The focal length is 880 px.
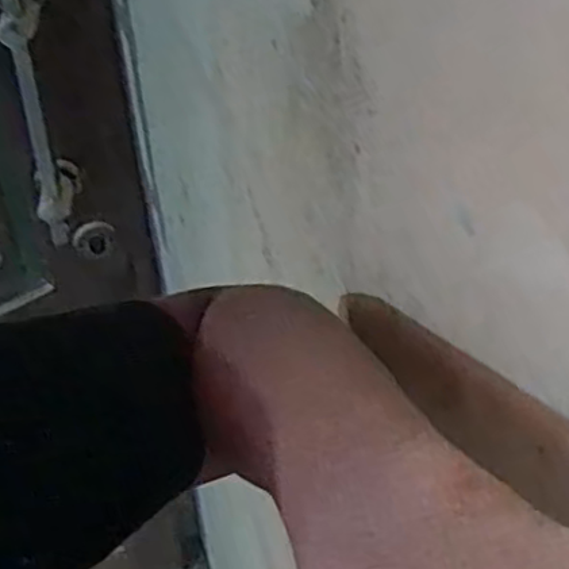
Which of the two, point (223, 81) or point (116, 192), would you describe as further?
point (116, 192)

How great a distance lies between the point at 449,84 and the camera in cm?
27.9

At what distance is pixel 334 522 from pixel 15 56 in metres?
0.71

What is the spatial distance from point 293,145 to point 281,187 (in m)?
0.04

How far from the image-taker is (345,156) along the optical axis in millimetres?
392

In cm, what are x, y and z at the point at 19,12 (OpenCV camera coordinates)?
(-23.8, -24.4, 79.9)

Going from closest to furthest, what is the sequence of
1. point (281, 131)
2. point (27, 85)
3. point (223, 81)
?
1. point (281, 131)
2. point (223, 81)
3. point (27, 85)

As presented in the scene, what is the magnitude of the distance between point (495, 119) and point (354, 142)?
0.400ft

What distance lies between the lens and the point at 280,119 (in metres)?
0.50

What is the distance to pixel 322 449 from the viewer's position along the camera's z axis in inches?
9.55

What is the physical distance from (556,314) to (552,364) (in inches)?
0.70

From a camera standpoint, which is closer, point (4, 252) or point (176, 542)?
point (4, 252)

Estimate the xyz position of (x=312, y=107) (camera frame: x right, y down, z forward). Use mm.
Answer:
(14, -87, 434)

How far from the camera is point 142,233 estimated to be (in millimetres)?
1020

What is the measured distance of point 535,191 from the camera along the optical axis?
0.813 ft

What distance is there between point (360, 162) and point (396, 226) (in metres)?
0.04

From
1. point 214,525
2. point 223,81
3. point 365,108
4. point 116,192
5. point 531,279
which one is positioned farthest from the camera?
point 214,525

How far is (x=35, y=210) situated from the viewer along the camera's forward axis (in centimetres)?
93.9

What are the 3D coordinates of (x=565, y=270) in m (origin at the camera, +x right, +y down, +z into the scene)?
(0.079, -0.004, 0.246)

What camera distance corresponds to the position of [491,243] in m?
0.28

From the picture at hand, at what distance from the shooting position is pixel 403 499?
19.9cm

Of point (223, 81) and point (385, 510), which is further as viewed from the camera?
point (223, 81)

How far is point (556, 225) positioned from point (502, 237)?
0.03 m
